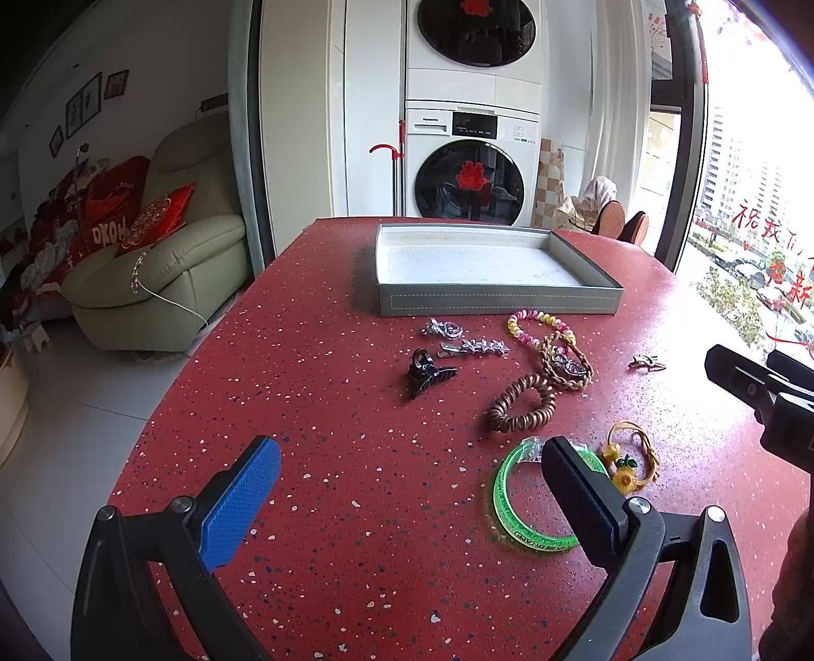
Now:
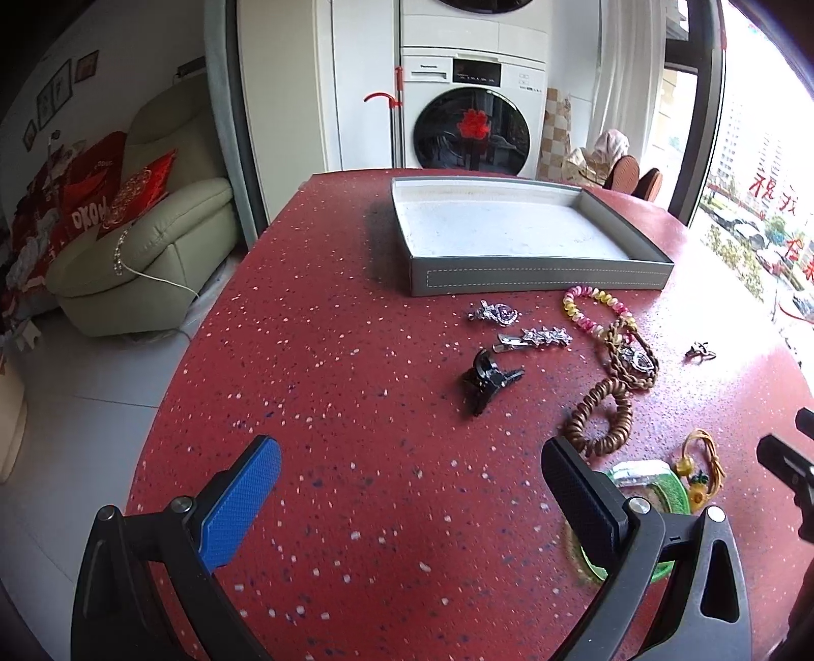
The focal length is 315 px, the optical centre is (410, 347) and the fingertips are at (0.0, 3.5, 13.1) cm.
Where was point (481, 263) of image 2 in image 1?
[435, 289]
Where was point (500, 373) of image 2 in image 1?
[434, 367]
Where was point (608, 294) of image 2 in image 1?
[552, 316]
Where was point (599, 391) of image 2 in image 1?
[520, 384]
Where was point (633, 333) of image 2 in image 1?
[569, 345]
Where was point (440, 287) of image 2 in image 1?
[402, 309]
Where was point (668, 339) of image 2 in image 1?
[613, 353]
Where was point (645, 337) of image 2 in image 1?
[584, 350]
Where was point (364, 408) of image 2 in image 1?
[329, 390]
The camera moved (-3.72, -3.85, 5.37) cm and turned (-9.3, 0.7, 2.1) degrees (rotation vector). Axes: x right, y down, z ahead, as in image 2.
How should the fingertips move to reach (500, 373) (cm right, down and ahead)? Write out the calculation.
In image 1: (434, 367)
Lens distortion: small
With the camera's turn undone = (434, 367) rotated by (9.3, -0.7, -2.1) degrees = (430, 315)
Shift in x = 430 − 500 = -70 px
Pixels from centre = 430 − 410 = 20 px
Depth = (focal length × move right − pixels from centre × move ahead) / shift = (315 × (-3.72) − 20 × 5.37) / (-70) = (-1171.8 − 107.4) / (-70) = -1279.2 / (-70) = 18.3 cm
Right of the camera ≈ 5.4 cm
Down from the camera ≈ 1.5 cm
From the fingertips = (right, down, depth) − fingertips = (5.4, 1.5, 18.3) − (0.0, 3.5, 13.1) = (5.4, -2.0, 5.2) cm
Between the fingers? no
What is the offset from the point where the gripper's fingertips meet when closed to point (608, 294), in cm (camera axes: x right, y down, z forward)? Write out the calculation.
In image 1: (552, 316)
Lens distortion: too large to triangulate
Estimated depth ≈ 24.1 cm
Right of the camera ≈ 17.8 cm
Down from the camera ≈ -4.9 cm
From the fingertips = (right, down, depth) − fingertips = (17.8, -4.9, 24.1) − (0.0, 3.5, 13.1) = (17.8, -8.4, 11.0) cm
Between the fingers? no
